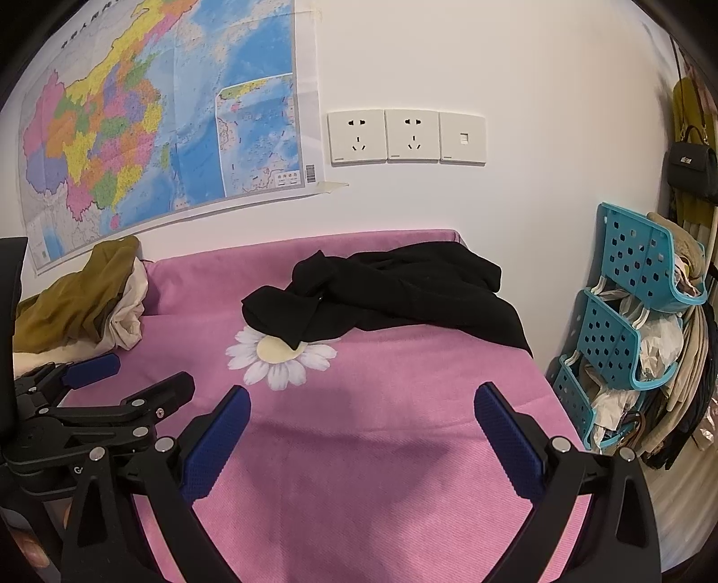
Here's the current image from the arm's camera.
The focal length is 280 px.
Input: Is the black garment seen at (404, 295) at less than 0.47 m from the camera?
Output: yes
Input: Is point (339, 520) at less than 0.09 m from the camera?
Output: no
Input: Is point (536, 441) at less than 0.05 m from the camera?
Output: no
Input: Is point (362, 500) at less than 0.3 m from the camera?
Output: yes
